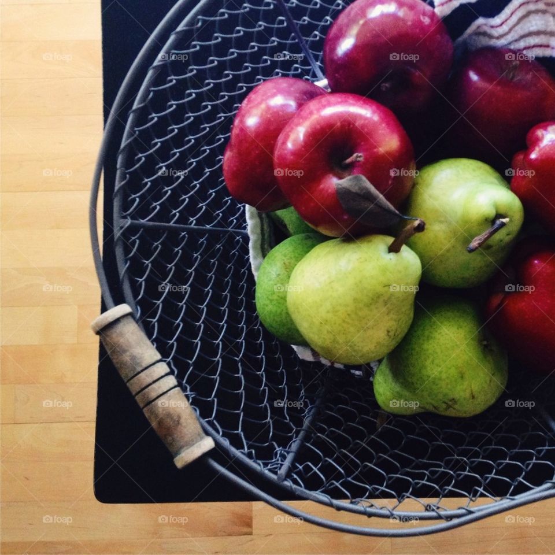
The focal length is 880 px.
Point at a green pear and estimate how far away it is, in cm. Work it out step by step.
Location: (443, 362)
Edge pixels: (380, 405), (488, 332)
Size in pixels = sqrt((488 - 380)^2 + (405 - 332)^2) = 130 px
True size: about 7.6 cm
Distance = focal length * true size / size in pixels = 880 * 7.6 / 130 = 51.4 cm
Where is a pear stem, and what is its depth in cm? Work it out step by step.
Location: (487, 234)
Edge pixels: (467, 250), (508, 218)
Size in pixels = sqrt((508 - 467)^2 + (250 - 218)^2) = 52 px
True size: about 2.7 cm
Distance = focal length * true size / size in pixels = 880 * 2.7 / 52 = 45.7 cm
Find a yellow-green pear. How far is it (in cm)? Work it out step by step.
Location: (354, 297)
Edge pixels: (303, 336), (412, 252)
Size in pixels = sqrt((412 - 303)^2 + (336 - 252)^2) = 138 px
True size: about 7.6 cm
Distance = focal length * true size / size in pixels = 880 * 7.6 / 138 = 48.5 cm
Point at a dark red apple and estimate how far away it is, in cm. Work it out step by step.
Location: (341, 156)
Edge pixels: (285, 193), (399, 124)
Size in pixels = sqrt((399 - 285)^2 + (193 - 124)^2) = 133 px
True size: about 7.3 cm
Distance = focal length * true size / size in pixels = 880 * 7.3 / 133 = 48.3 cm
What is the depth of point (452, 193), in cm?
48.7
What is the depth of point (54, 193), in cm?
69.6
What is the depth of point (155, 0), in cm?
67.2
